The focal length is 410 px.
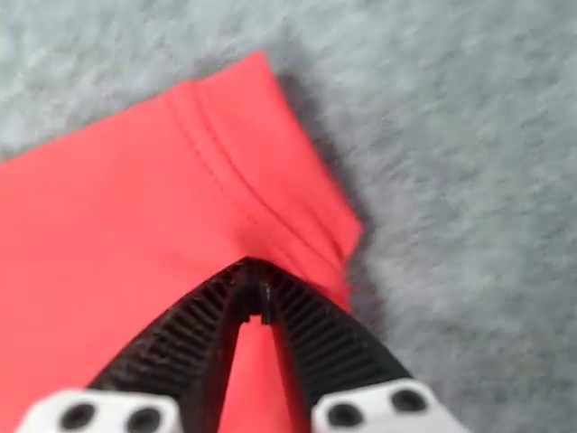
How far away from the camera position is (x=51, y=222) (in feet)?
0.41

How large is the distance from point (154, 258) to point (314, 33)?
0.08 meters

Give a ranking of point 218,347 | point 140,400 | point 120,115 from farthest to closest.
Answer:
point 120,115
point 218,347
point 140,400

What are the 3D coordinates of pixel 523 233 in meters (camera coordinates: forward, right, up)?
(0.124, 0.070, -0.005)

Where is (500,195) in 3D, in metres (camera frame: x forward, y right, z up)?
(0.120, 0.061, 0.006)

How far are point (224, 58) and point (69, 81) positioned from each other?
46mm

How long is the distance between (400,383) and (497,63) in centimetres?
8.6

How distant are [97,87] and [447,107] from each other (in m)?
0.10

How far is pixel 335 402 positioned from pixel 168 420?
3.0cm

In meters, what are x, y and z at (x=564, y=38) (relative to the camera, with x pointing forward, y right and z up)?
(0.108, 0.073, 0.047)

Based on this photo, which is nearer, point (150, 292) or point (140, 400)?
point (140, 400)

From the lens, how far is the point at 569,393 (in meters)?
0.14

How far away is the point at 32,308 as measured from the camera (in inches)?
5.29

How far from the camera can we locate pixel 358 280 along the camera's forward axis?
13.0 centimetres

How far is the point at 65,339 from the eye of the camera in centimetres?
13.6

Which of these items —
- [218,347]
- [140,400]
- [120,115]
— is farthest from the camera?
[120,115]

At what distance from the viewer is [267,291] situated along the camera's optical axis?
0.12 m

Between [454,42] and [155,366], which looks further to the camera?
[454,42]

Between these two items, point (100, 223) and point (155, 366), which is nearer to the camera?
point (155, 366)

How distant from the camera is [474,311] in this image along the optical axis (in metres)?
0.13

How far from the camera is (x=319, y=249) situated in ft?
0.40

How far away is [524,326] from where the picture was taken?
132mm

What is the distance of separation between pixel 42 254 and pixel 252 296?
2.70 inches
